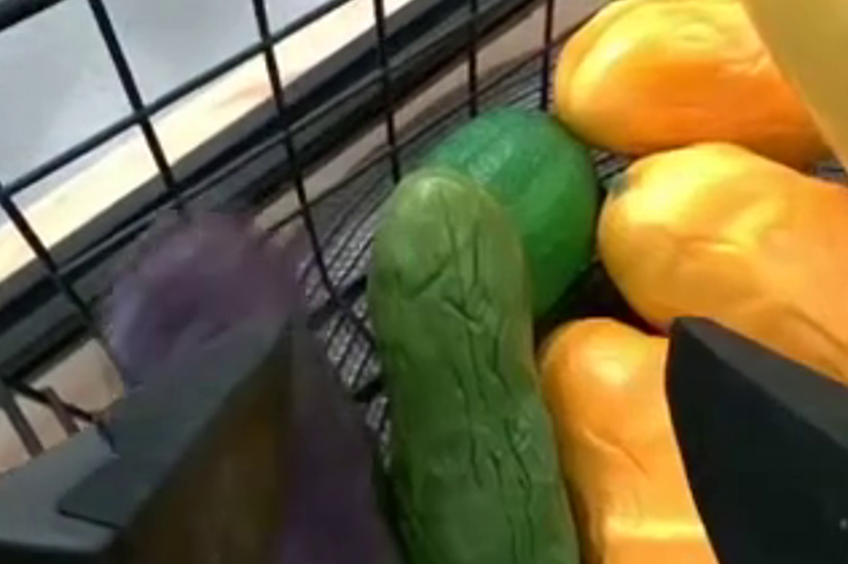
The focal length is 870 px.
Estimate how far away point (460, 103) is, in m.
0.272
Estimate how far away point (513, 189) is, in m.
0.212
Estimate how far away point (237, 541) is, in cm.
8.3
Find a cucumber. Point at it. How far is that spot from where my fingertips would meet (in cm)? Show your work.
Where the fingertips would meet: at (499, 359), depth: about 11.0 cm
Cucumber: at (468, 398), depth: about 17.1 cm
Ahead = object depth - fingertip depth = 17.1 - 11.0 = 6.1 cm
Right of the fingertips: about 0.0 cm
Down from the fingertips: about 1.9 cm
Straight-line distance = sqrt(ahead^2 + right^2 + down^2) = sqrt(6.1^2 + 0.0^2 + 1.9^2) = 6.4 cm
